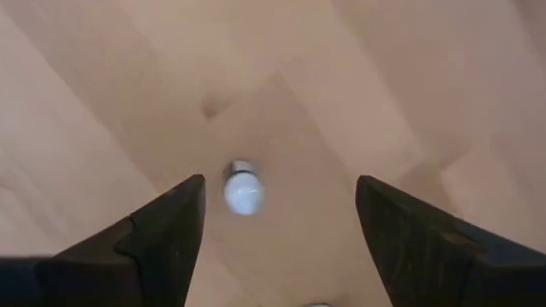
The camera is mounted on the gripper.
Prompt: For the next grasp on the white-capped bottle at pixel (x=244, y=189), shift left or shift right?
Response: From what I can see, left.

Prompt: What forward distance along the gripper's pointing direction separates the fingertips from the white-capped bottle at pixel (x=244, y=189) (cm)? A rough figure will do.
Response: The white-capped bottle at pixel (x=244, y=189) is 3 cm ahead.

